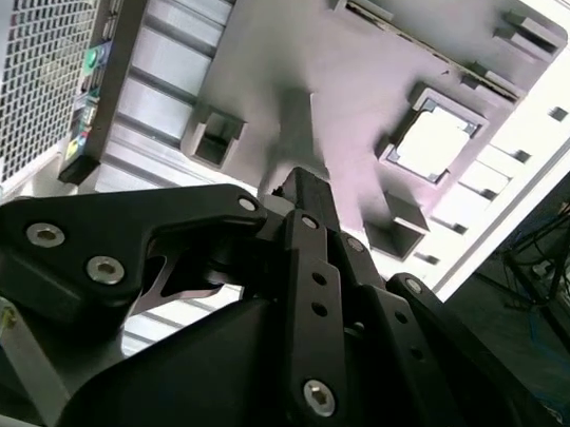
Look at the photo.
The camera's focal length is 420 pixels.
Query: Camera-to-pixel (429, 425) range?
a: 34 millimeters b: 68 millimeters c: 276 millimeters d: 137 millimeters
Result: b
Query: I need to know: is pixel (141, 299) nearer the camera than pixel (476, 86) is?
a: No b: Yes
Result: b
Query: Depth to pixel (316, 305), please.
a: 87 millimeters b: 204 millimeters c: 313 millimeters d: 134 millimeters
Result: a
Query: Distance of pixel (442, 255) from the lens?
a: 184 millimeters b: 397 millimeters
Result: b
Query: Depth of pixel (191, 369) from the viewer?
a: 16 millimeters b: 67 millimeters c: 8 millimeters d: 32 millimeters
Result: b
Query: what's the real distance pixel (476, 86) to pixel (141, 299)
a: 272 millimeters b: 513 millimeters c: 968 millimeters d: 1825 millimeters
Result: a
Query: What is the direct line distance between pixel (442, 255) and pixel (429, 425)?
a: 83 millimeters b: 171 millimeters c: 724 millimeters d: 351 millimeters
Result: d
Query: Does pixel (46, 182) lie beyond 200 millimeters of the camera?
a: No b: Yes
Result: b
